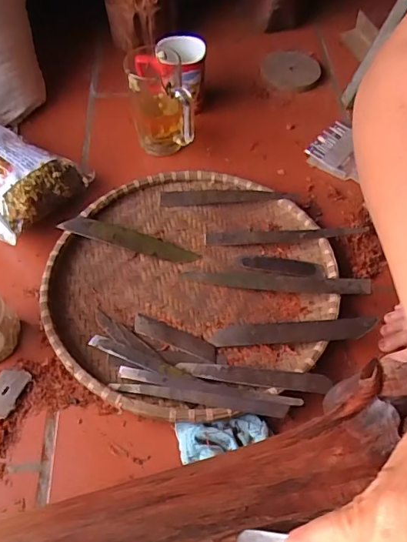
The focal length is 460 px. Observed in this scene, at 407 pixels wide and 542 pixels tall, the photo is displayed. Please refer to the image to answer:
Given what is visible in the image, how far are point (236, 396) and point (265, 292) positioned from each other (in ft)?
0.466

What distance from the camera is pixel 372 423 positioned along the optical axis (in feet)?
0.833

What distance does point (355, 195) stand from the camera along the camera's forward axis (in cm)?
63.8

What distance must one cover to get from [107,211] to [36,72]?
0.310m

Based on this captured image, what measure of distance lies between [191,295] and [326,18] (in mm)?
635

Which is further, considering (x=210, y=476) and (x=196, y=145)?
(x=196, y=145)

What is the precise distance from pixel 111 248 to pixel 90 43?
58.0 cm

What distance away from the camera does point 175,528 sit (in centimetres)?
21.0

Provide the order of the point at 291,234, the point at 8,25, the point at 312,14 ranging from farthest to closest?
the point at 312,14
the point at 8,25
the point at 291,234

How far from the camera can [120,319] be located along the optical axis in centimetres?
53.4

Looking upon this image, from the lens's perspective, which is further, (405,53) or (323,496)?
(405,53)

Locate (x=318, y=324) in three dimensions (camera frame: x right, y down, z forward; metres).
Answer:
(0.124, 0.058, 0.496)

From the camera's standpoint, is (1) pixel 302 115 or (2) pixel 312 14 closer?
(1) pixel 302 115

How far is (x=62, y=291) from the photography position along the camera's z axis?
1.783ft

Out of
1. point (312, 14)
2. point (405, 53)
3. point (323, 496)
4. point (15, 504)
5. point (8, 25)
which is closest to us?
point (323, 496)

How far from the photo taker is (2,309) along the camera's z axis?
19.51 inches

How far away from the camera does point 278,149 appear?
69.2cm

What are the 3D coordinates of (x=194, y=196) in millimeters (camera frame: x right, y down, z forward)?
(-13, -101, 630)

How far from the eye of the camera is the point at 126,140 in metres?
0.761

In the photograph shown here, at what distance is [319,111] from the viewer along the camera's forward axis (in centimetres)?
73.9

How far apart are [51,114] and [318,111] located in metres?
0.431

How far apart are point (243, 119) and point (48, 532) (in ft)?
2.155

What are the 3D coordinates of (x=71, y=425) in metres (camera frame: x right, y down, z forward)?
(-0.137, 0.161, 0.468)
